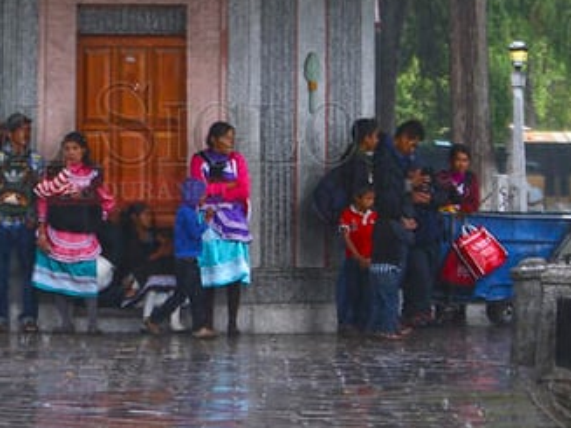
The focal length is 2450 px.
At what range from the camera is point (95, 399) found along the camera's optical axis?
15419mm

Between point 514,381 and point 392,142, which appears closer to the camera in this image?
point 514,381

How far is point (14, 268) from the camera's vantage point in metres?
21.5

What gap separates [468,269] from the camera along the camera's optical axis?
23271 mm

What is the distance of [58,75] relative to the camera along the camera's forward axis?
71.9ft

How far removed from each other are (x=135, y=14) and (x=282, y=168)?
6.31ft

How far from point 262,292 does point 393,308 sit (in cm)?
130

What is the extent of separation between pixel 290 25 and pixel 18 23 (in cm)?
248

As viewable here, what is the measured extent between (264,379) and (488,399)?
5.83ft

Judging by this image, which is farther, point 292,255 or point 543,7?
point 543,7

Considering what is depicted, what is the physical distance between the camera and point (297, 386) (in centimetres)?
1643

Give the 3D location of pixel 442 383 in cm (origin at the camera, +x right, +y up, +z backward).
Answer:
(108, -117, -1705)

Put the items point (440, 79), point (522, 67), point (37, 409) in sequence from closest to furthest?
point (37, 409) → point (522, 67) → point (440, 79)

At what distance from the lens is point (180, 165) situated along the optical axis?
2215 centimetres

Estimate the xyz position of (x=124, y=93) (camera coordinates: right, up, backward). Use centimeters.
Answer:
(-145, 109, -2213)

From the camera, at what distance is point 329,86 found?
22.5 metres

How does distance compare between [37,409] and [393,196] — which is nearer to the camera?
[37,409]

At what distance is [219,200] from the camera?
20601mm

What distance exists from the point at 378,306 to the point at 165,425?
25.2 ft

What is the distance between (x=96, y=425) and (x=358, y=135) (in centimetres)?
813

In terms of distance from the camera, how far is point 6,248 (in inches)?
833

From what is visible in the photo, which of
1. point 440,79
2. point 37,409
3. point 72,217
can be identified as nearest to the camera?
point 37,409

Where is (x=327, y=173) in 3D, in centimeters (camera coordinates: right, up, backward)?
(37, 36, -2195)
